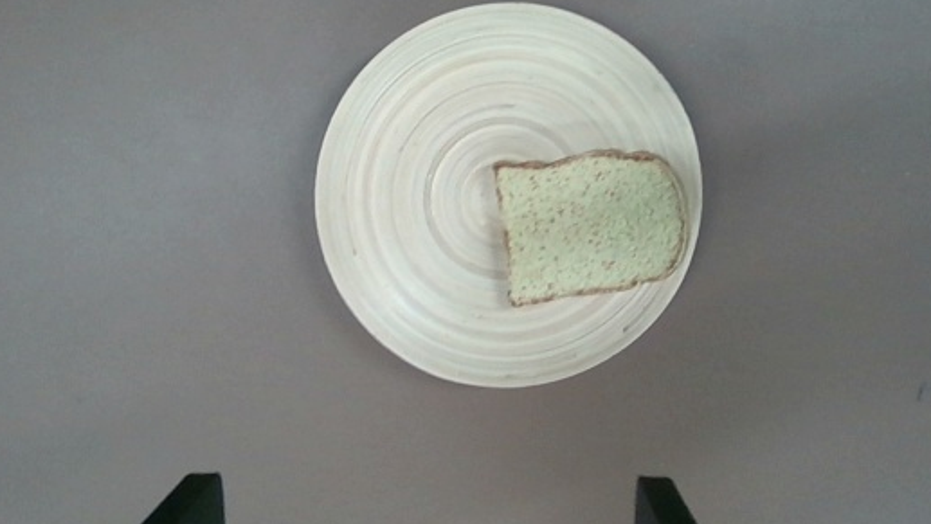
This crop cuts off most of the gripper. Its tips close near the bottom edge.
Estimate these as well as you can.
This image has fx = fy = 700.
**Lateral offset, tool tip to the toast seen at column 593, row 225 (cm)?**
10.4 centimetres to the right

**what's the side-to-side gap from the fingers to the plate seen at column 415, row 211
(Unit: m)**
0.039 metres to the left

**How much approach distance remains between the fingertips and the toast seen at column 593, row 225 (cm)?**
39.7 centimetres

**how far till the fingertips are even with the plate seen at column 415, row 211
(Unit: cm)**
41.6 centimetres

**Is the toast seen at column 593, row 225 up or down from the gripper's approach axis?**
up

